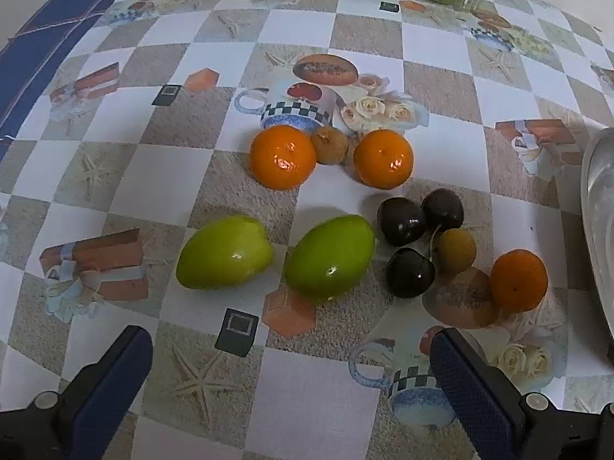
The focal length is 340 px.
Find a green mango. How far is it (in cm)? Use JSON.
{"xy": [231, 250], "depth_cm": 16.6}
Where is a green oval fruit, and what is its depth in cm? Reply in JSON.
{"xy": [332, 255], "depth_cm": 16.2}
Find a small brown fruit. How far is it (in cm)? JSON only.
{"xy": [329, 144], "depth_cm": 20.2}
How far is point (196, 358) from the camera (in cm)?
17.7
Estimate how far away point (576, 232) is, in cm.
18.6
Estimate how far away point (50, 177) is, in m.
0.237
